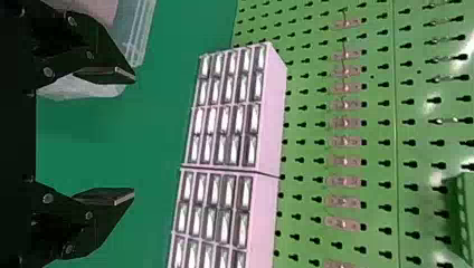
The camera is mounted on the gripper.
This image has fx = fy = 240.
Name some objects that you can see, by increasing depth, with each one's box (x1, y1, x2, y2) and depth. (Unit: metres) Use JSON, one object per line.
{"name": "clear plastic container", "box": [38, 0, 157, 100], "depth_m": 0.366}
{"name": "pink storage box", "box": [168, 169, 278, 268], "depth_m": 0.543}
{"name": "green pegboard", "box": [234, 0, 474, 268], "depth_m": 0.577}
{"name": "pink storage box", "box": [183, 42, 286, 176], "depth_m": 0.615}

